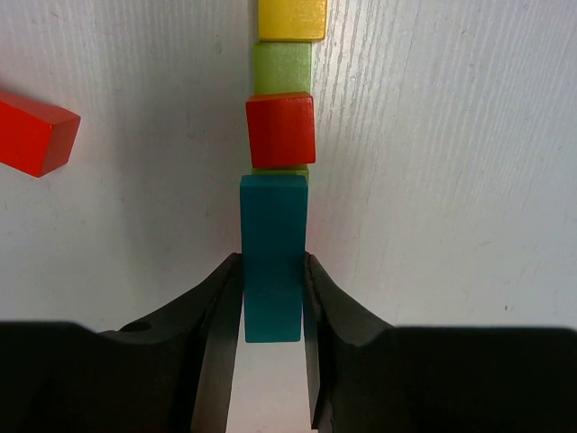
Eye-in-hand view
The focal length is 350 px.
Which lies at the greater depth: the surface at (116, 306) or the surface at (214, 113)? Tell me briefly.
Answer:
The surface at (116, 306) is farther.
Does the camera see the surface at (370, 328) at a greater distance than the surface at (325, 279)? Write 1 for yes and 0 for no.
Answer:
0
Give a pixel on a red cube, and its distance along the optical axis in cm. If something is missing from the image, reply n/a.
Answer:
(280, 130), 13.2cm
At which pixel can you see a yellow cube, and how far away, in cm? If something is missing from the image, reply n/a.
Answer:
(292, 18), 12.8cm
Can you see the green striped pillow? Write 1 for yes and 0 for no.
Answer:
0
